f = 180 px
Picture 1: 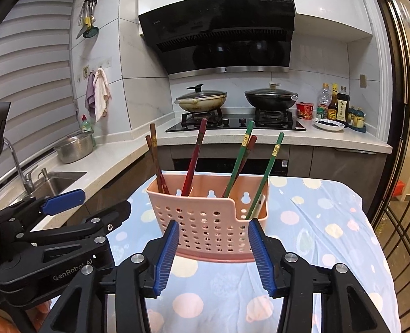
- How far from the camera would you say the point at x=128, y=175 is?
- Roughly 0.728 m from the viewpoint.
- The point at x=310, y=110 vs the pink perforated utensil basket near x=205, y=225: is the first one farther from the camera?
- yep
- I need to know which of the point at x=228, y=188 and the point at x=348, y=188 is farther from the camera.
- That's the point at x=348, y=188.
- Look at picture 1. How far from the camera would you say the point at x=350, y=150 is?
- Maybe 0.663 m.
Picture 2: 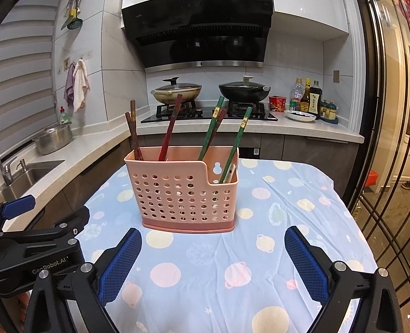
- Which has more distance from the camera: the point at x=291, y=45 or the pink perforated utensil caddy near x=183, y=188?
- My answer is the point at x=291, y=45.
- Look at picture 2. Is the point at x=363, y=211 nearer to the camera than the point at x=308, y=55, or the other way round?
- The point at x=363, y=211 is closer to the camera.
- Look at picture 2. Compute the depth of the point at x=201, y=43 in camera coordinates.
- Depth: 1.022 m.
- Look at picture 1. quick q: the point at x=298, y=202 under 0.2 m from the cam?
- nope
